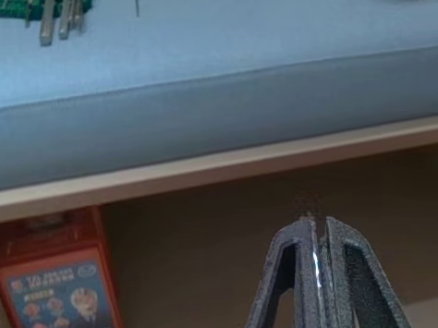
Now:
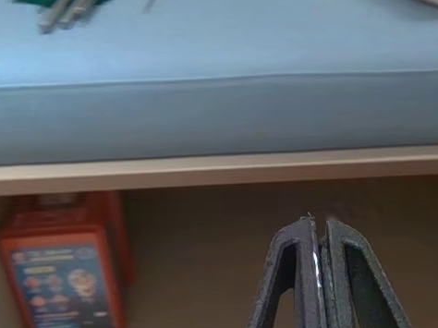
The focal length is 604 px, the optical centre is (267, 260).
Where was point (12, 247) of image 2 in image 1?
[10, 275]
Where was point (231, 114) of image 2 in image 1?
[250, 107]
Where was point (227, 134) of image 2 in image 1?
[246, 127]
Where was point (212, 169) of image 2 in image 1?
[237, 163]
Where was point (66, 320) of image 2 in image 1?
out of view
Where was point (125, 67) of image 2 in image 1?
[142, 72]
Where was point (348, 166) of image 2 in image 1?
[361, 145]
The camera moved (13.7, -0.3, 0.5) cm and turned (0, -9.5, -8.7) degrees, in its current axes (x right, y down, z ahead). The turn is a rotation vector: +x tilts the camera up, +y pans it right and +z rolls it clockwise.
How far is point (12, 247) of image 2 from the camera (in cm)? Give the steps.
Match in image 1: (10, 275)
Lens distortion: small
Corrected for the turn = (10, 275) rotated by (0, 9.5, 8.7) degrees = (122, 245)
Disparity in x = 122 - 12 = 110 px
Pixels from centre = 122 - 267 = -145 px
Depth = (focal length × move right - pixels from centre × move ahead) / disparity = (604 × 13.7 - (-145) × 0.5) / 110 = (8274.8 - (-72.5)) / 110 = 8347.3 / 110 = 75.9 cm
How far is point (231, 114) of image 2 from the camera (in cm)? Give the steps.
Match in image 1: (250, 107)
Lens distortion: small
Corrected for the turn = (250, 107) rotated by (0, 9.5, 8.7) degrees = (374, 112)
Disparity in x = 374 - 231 = 143 px
Pixels from centre = 374 - 267 = 107 px
Depth = (focal length × move right - pixels from centre × move ahead) / disparity = (604 × 13.7 - 107 × 0.5) / 143 = (8274.8 - 53.5) / 143 = 8221.3 / 143 = 57.5 cm
